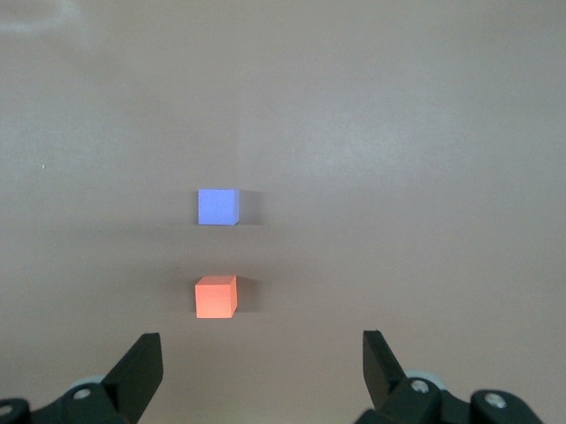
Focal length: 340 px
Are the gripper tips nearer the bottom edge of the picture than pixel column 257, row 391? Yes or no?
No
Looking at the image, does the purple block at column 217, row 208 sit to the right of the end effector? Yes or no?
No
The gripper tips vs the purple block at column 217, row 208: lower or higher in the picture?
Lower
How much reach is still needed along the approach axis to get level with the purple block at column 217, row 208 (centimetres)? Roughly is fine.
42 cm
